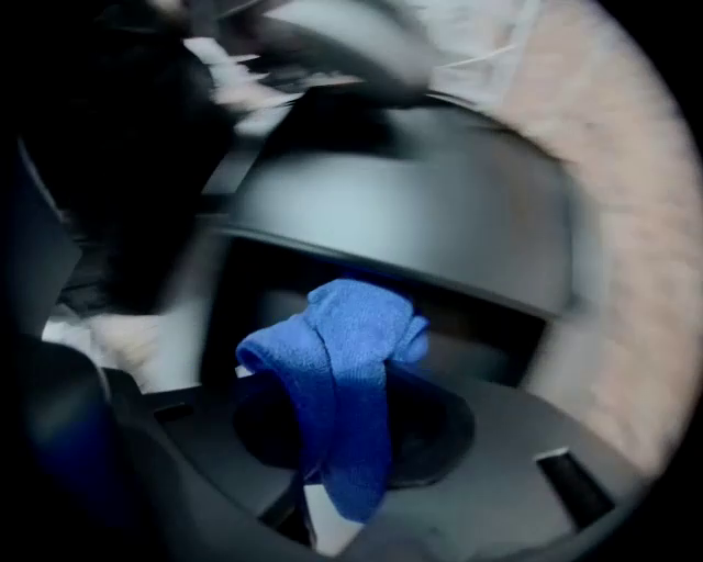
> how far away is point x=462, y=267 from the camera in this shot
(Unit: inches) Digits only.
2.9
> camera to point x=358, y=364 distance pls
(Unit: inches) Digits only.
3.1
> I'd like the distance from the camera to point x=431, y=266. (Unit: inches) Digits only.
2.9
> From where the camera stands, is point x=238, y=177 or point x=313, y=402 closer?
point x=313, y=402
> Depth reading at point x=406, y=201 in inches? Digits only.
3.1
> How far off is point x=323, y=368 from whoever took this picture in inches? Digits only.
3.0
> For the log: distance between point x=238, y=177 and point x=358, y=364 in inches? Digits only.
9.9
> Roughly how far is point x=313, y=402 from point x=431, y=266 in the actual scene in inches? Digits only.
3.5
